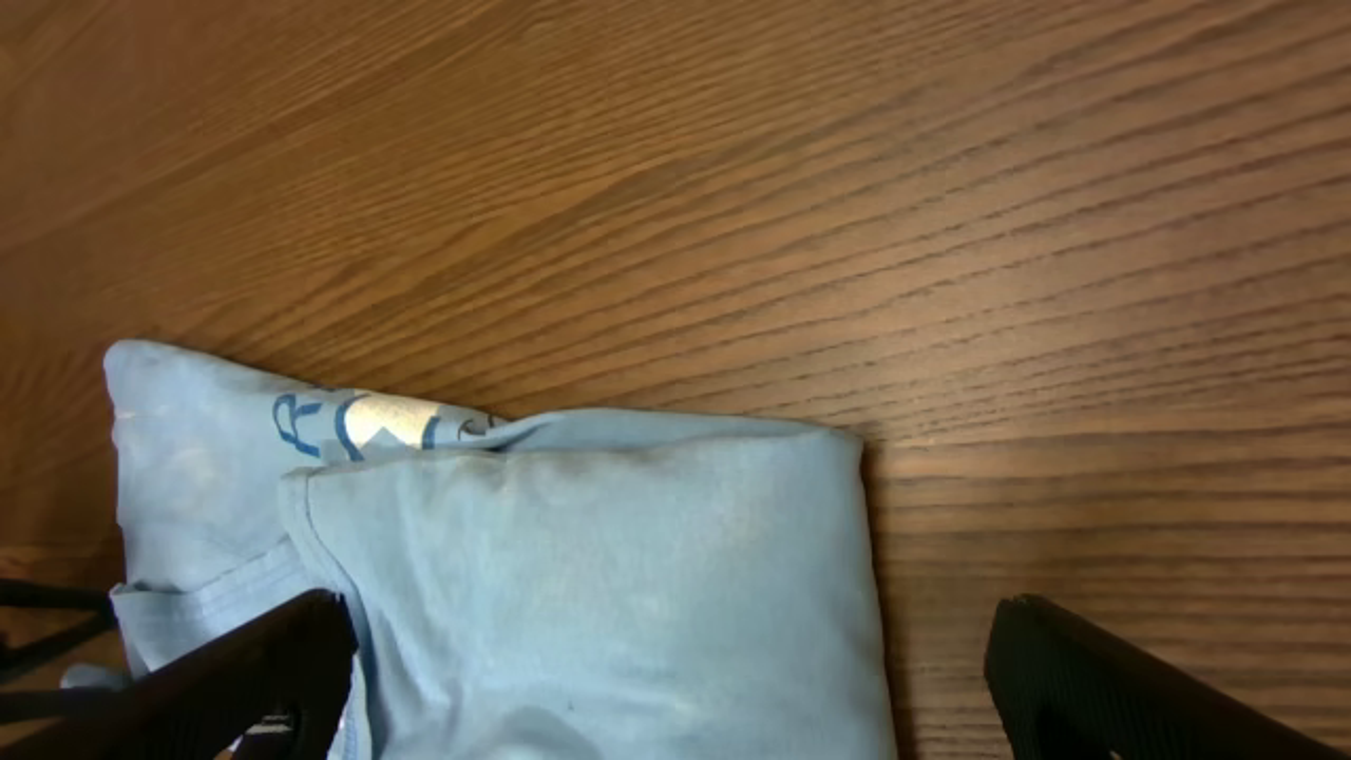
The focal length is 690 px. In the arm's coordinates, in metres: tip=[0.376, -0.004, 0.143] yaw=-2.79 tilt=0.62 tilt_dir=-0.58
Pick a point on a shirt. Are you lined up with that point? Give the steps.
Shirt: pixel (615, 571)
Where the gripper would land, going straight down: (836, 511)
Offset right in the picture ≈ -0.073 m
Offset up in the picture ≈ -0.023 m
Picture right, in the arm's axes = (cos(yaw), sin(yaw)) = (cos(-2.79), sin(-2.79)) = (-0.939, -0.344)
Picture up, in the arm's axes = (-sin(yaw), cos(yaw)) = (0.344, -0.939)
Move = offset right · picture right + offset up · picture up = -0.073 · (-0.939, -0.344) + (-0.023) · (0.344, -0.939) = (0.061, 0.047) m
Target = tip + move = (0.376, -0.004) + (0.061, 0.047) = (0.437, 0.043) m
Distance to move = √(0.061² + 0.047²) = 0.077 m
Lined up (within 0.02 m)? 0.077 ≥ 0.02, so no
